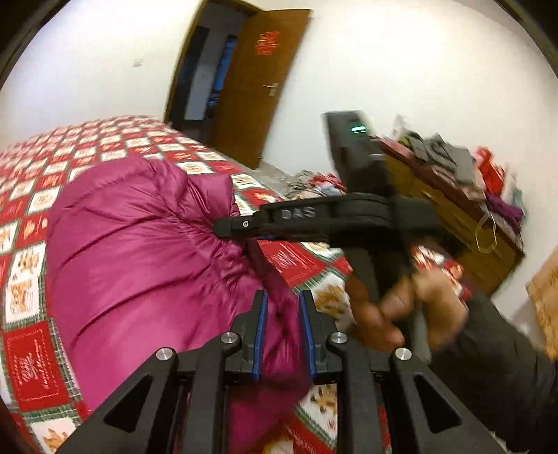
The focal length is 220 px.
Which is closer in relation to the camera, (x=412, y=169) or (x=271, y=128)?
(x=412, y=169)

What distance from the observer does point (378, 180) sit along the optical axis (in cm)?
14.9

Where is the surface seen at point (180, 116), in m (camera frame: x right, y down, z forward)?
(-1.908, -2.334, 3.233)

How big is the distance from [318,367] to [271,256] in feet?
0.849

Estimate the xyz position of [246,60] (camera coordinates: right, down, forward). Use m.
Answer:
(-0.418, -2.127, 1.857)

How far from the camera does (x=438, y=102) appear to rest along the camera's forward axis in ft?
3.260

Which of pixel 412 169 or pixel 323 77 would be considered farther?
pixel 323 77

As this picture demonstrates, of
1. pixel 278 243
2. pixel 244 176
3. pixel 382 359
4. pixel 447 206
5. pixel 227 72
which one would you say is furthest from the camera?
pixel 227 72

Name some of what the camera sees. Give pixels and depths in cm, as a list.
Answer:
- brown wooden door (255, 91): 197.2 cm
- cluttered wooden dresser (453, 217): 89.5 cm

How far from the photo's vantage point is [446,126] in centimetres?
102.3

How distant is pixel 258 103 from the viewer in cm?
202.3

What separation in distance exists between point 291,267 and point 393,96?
1.702m

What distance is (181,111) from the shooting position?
10.439ft

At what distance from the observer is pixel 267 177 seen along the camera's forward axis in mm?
2246

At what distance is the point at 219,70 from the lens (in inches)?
122.43

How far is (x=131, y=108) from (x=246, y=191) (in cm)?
207.1

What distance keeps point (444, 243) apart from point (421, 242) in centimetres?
122.4

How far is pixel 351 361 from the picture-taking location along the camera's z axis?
62 mm
